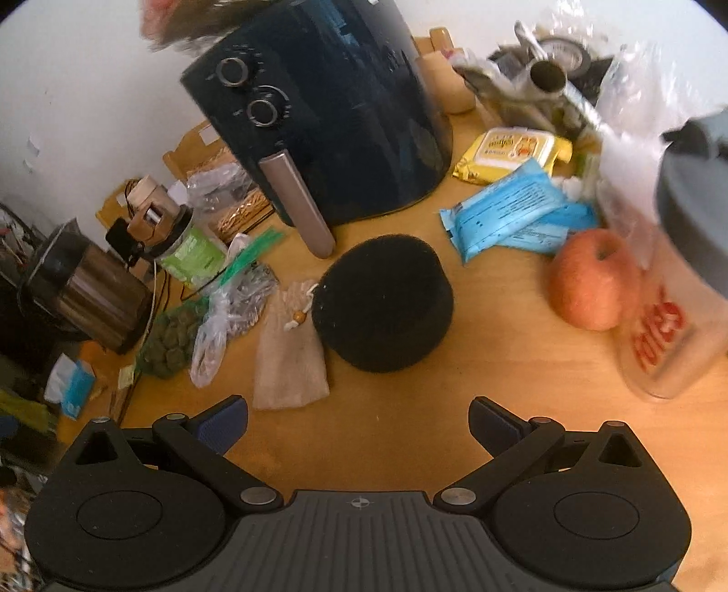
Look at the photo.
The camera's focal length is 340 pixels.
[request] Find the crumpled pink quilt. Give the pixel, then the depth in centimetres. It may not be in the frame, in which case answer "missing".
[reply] missing
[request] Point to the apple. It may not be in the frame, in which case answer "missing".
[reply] (592, 285)
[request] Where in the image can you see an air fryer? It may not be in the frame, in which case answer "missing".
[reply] (328, 105)
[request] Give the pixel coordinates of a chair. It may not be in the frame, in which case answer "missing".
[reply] missing
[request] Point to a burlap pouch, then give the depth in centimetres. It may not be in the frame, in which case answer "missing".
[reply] (289, 355), 31 cm
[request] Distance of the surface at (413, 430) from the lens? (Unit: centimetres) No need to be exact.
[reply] Roughly 25 cm
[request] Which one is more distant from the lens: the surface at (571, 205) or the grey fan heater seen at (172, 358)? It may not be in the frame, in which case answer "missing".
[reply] missing
